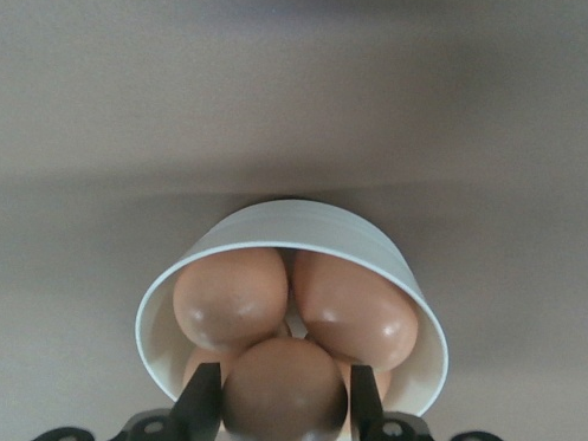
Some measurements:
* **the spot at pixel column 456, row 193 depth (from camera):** 0.18 m.
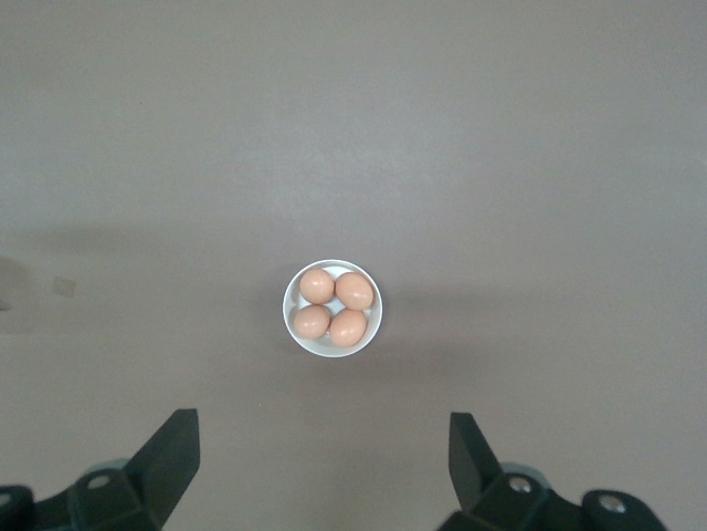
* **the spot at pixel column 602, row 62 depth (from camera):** 0.52 m.
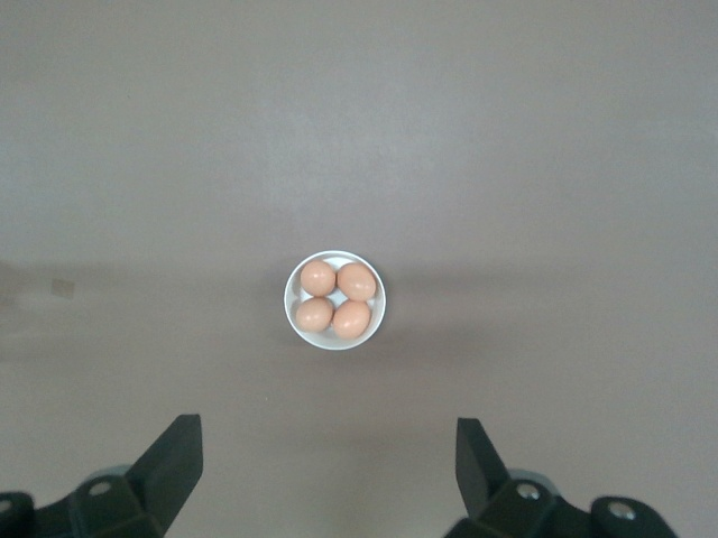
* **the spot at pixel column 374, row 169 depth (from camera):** 0.53 m.
